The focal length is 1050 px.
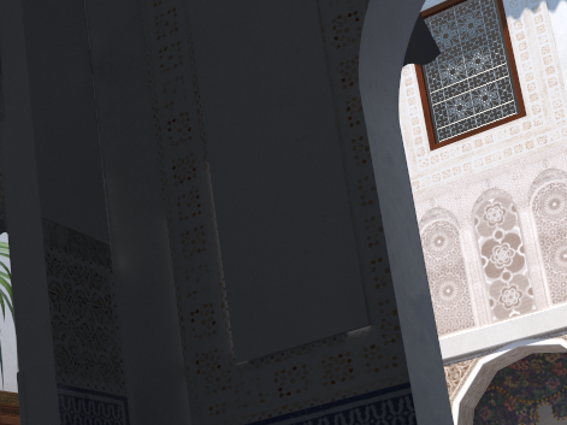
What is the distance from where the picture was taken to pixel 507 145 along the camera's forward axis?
6.74m

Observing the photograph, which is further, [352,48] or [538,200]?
[538,200]

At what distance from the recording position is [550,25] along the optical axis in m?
6.82

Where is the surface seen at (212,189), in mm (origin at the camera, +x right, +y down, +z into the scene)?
(-126, -38, 1911)

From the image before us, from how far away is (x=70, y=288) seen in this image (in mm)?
1857

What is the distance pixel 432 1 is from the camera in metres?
7.31

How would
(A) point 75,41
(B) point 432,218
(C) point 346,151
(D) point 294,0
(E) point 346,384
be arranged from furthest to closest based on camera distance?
(B) point 432,218, (A) point 75,41, (D) point 294,0, (C) point 346,151, (E) point 346,384

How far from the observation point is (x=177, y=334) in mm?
1890

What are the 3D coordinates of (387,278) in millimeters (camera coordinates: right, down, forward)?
(166, 106, 1694)

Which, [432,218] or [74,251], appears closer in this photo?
[74,251]

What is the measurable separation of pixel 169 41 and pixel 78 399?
71 cm

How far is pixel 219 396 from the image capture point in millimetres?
1792

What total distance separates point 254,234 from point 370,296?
10.0 inches

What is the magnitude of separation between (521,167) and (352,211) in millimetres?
5077

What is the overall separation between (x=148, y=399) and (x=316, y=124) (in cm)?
57

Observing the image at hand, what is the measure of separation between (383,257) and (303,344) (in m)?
0.19

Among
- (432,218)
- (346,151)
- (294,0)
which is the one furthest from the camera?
(432,218)

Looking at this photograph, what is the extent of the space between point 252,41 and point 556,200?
483 centimetres

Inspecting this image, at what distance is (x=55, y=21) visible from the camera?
210 centimetres

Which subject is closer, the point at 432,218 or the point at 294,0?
the point at 294,0

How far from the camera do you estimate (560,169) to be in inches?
257

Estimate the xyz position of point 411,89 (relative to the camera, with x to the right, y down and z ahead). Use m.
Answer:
(0.84, -0.79, 7.21)

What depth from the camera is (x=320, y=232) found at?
177cm
